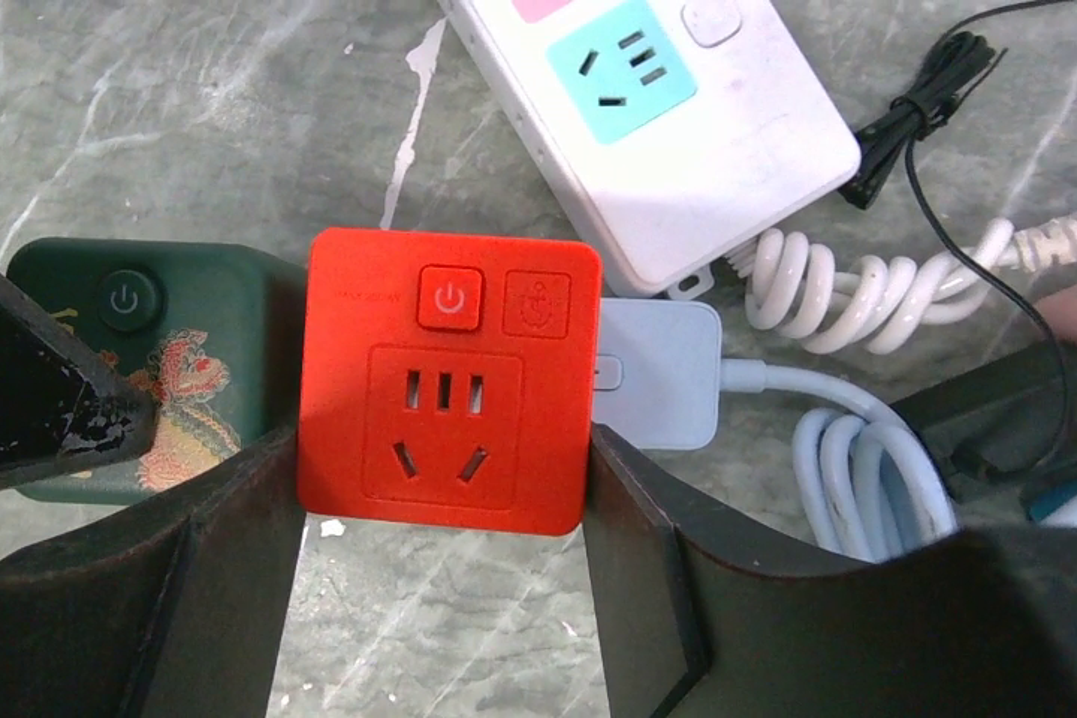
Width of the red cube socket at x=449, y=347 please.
Approximately 5.8 cm.
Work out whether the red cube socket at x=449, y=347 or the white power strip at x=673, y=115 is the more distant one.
The white power strip.
